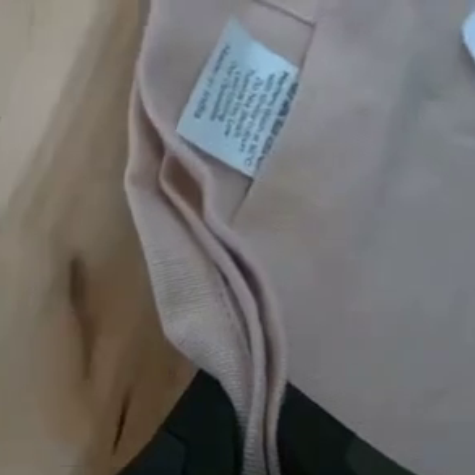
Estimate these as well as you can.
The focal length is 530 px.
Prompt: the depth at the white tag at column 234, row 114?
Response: Approx. 129 millimeters

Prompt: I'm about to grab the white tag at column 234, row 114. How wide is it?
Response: Approx. 23 millimeters

